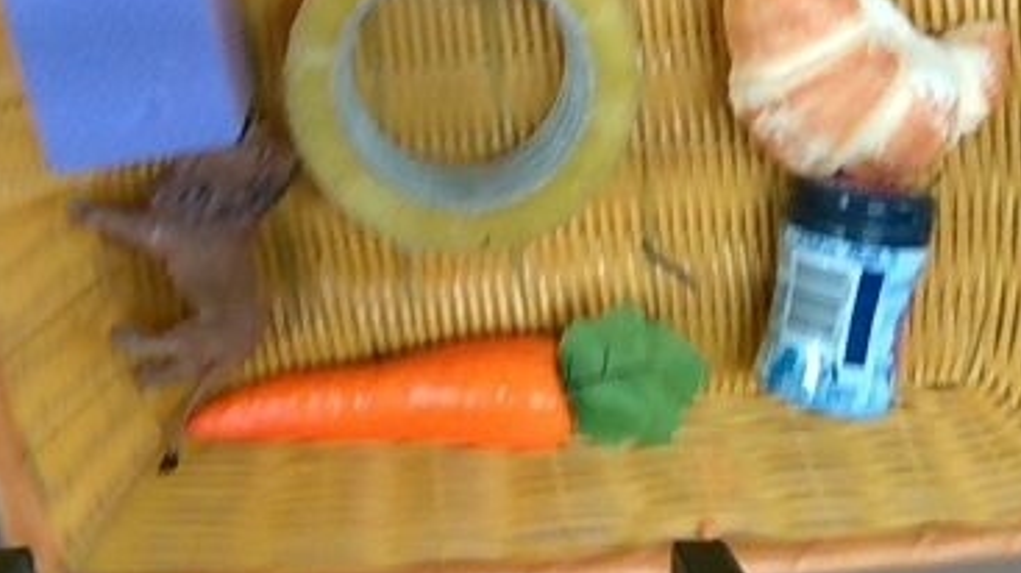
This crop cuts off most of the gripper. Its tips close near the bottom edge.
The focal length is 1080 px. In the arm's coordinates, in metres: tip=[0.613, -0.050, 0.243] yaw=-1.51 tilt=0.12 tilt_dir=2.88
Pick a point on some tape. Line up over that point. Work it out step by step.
Tape: pixel (427, 204)
Going straight down, the gripper lands at: (411, 218)
Error right in the image ≈ 0.005 m
Error up in the image ≈ 0.005 m
Image right, in the arm's axes = (cos(yaw), sin(yaw)) = (cos(-1.51), sin(-1.51)) = (0.061, -0.998)
Image up, in the arm's axes = (-sin(yaw), cos(yaw)) = (0.998, 0.061)
Move = error right · image right + error up · image up = 0.005 · (0.061, -0.998) + 0.005 · (0.998, 0.061) = (0.005, -0.005) m
Goal = tip + move = (0.613, -0.050) + (0.005, -0.005) = (0.618, -0.055) m
Length of the move = √(0.005² + (-0.005)²) = 0.007 m
Lined up to begin with (within 0.02 m)? 0.007 < 0.02, so yes
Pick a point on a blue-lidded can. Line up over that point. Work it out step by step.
Blue-lidded can: pixel (852, 240)
Going straight down, the gripper lands at: (411, 218)
Error right in the image ≈ 0.145 m
Error up in the image ≈ -0.011 m
Image right, in the arm's axes = (cos(yaw), sin(yaw)) = (cos(-1.51), sin(-1.51)) = (0.061, -0.998)
Image up, in the arm's axes = (-sin(yaw), cos(yaw)) = (0.998, 0.061)
Move = error right · image right + error up · image up = 0.145 · (0.061, -0.998) + (-0.011) · (0.998, 0.061) = (-0.002, -0.145) m
Goal = tip + move = (0.613, -0.050) + (-0.002, -0.145) = (0.611, -0.195) m
Length of the move = √((-0.002)² + (-0.145)²) = 0.145 m
Lined up to begin with (within 0.02 m)? 0.145 ≥ 0.02, so no
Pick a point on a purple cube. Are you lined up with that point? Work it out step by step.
Purple cube: pixel (129, 31)
Going straight down, the gripper lands at: (411, 218)
Error right in the image ≈ -0.081 m
Error up in the image ≈ 0.064 m
Image right, in the arm's axes = (cos(yaw), sin(yaw)) = (cos(-1.51), sin(-1.51)) = (0.061, -0.998)
Image up, in the arm's axes = (-sin(yaw), cos(yaw)) = (0.998, 0.061)
Move = error right · image right + error up · image up = -0.081 · (0.061, -0.998) + 0.064 · (0.998, 0.061) = (0.059, 0.085) m
Goal = tip + move = (0.613, -0.050) + (0.059, 0.085) = (0.672, 0.035) m
Length of the move = √(0.059² + 0.085²) = 0.103 m
Lined up (within 0.02 m)? 0.103 ≥ 0.02, so no
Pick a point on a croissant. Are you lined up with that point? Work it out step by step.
Croissant: pixel (841, 87)
Going straight down, the gripper lands at: (411, 218)
Error right in the image ≈ 0.136 m
Error up in the image ≈ 0.041 m
Image right, in the arm's axes = (cos(yaw), sin(yaw)) = (cos(-1.51), sin(-1.51)) = (0.061, -0.998)
Image up, in the arm's axes = (-sin(yaw), cos(yaw)) = (0.998, 0.061)
Move = error right · image right + error up · image up = 0.136 · (0.061, -0.998) + 0.041 · (0.998, 0.061) = (0.049, -0.133) m
Goal = tip + move = (0.613, -0.050) + (0.049, -0.133) = (0.662, -0.183) m
Length of the move = √(0.049² + (-0.133)²) = 0.142 m
Lined up (within 0.02 m)? 0.142 ≥ 0.02, so no
